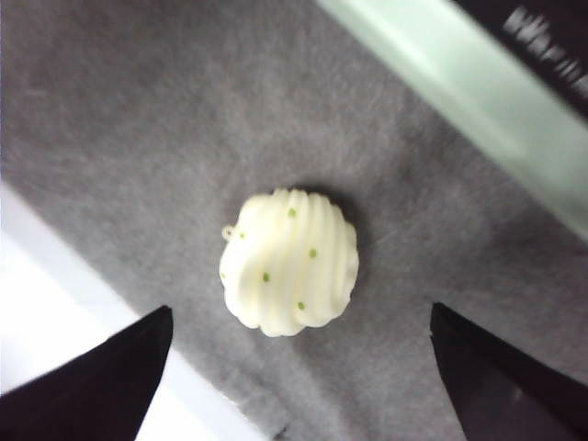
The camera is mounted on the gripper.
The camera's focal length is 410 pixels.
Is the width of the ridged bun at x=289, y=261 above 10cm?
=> no
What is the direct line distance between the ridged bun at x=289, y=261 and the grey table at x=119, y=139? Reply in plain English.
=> I'd say 9.5cm.
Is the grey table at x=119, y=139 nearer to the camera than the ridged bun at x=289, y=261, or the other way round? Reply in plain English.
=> The ridged bun, I think.
